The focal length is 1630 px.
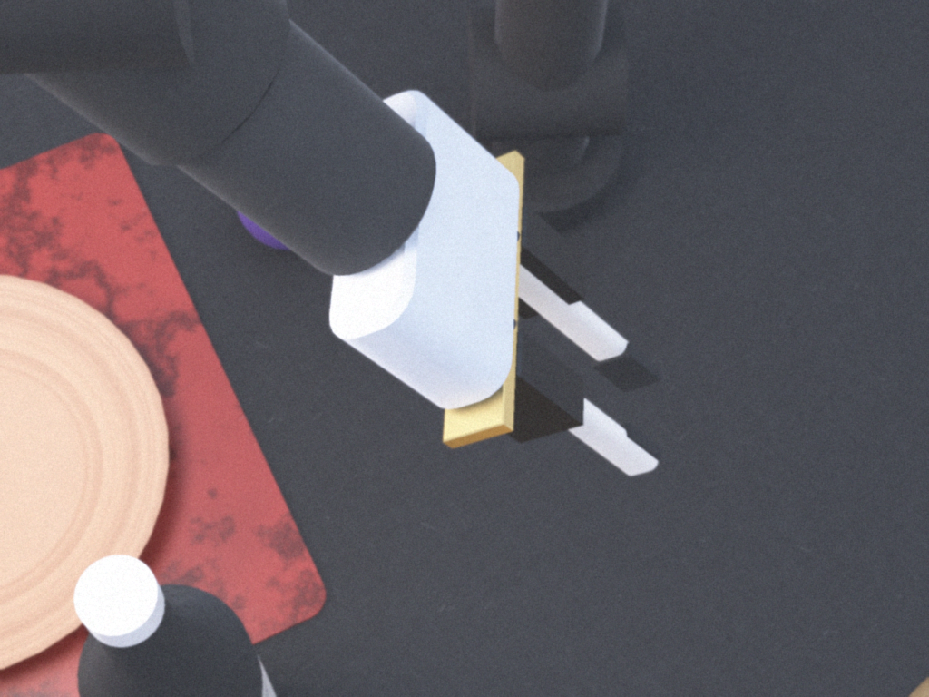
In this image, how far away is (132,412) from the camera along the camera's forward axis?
932mm

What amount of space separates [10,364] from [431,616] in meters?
0.289

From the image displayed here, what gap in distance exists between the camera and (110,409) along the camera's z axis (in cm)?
93.8

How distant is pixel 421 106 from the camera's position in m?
0.507

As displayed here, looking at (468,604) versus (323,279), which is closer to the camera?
(468,604)

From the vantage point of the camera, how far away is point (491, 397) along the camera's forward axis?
1.672 ft

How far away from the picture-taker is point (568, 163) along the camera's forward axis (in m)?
0.975

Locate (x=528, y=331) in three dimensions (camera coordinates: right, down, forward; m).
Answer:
(0.038, -0.010, 0.976)

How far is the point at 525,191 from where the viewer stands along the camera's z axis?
38.44 inches

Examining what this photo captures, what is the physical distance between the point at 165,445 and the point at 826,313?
399 mm

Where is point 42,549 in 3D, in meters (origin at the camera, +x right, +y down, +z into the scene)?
(-0.236, 0.112, 0.911)

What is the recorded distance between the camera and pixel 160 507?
90.1cm

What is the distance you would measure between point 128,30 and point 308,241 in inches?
4.10

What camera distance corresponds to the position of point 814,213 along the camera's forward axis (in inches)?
39.82

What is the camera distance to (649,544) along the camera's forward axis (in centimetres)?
92.1

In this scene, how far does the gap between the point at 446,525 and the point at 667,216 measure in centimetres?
24.2

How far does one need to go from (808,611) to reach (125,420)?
400mm

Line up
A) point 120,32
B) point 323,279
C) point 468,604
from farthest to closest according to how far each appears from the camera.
point 323,279
point 468,604
point 120,32

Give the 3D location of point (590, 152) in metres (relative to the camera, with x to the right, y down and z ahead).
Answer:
(0.076, -0.118, 0.988)

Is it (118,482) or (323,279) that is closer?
(118,482)

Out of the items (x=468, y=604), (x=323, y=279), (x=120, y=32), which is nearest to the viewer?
(x=120, y=32)

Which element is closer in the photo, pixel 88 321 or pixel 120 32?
pixel 120 32

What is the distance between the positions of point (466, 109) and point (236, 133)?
0.580 metres
